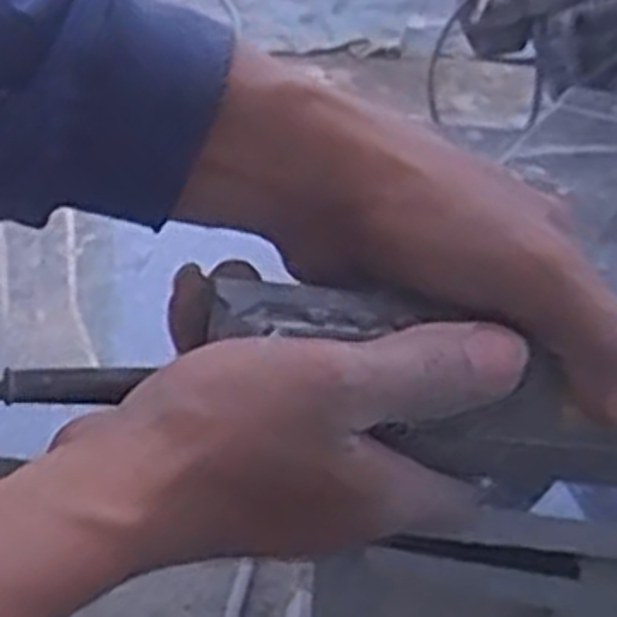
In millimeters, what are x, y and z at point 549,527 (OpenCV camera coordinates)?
(91, 84, 464)

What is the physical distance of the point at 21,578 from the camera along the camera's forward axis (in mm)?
297

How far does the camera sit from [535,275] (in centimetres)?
36.8

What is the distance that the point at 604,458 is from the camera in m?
0.401

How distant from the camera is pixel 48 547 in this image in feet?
0.996

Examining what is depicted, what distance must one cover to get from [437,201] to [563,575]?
0.622ft

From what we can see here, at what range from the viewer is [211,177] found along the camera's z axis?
0.385 metres

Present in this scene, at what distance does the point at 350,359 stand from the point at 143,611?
0.438 metres

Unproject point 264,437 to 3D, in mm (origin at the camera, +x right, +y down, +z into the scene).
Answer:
(-12, 36, 330)

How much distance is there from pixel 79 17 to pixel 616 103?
0.566m

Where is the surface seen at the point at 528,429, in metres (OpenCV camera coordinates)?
(0.070, 0.039, 0.391)

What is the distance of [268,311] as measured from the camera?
14.79 inches

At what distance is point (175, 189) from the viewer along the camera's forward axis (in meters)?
0.378

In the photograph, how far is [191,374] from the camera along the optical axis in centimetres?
33.8

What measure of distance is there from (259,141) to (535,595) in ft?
0.760

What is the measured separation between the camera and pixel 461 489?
15.86 inches

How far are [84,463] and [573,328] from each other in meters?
0.154
